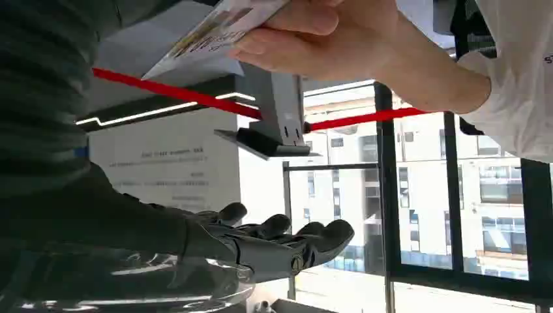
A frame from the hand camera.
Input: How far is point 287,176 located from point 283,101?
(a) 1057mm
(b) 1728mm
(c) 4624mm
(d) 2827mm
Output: d
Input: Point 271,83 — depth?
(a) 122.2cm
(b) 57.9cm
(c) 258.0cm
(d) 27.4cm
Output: a
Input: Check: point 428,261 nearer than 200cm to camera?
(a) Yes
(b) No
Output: b
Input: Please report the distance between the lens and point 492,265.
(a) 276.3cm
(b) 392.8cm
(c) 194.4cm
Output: a
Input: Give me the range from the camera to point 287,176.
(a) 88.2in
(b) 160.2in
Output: b
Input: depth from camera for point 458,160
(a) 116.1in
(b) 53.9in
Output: a
